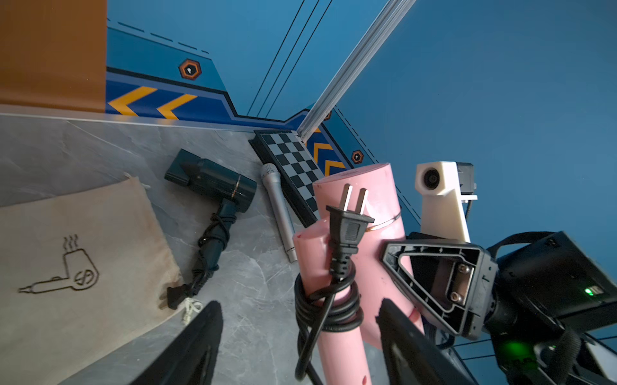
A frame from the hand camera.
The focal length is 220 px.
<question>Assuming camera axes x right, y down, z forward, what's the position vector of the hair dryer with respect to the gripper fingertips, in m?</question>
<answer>(-0.150, -0.063, 0.310)</answer>
